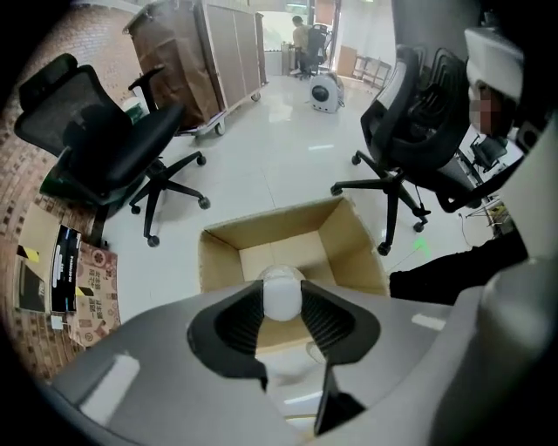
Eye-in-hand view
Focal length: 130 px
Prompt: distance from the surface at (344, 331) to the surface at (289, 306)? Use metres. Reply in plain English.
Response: The estimated distance from the surface at (289, 306) to the surface at (344, 331) is 0.053 m.

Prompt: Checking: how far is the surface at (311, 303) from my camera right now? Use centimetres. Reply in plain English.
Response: The surface at (311, 303) has a depth from the camera of 9.1 cm.

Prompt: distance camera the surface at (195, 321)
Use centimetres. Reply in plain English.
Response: From the lens, the surface at (195, 321) is about 4.7 cm away.

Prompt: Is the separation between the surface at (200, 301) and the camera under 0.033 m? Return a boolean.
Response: False

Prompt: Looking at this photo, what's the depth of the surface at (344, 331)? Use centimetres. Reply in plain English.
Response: The surface at (344, 331) appears at a camera distance of 5.7 cm.

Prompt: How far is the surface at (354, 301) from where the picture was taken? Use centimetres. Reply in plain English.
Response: The distance between the lens and the surface at (354, 301) is 6.6 cm.

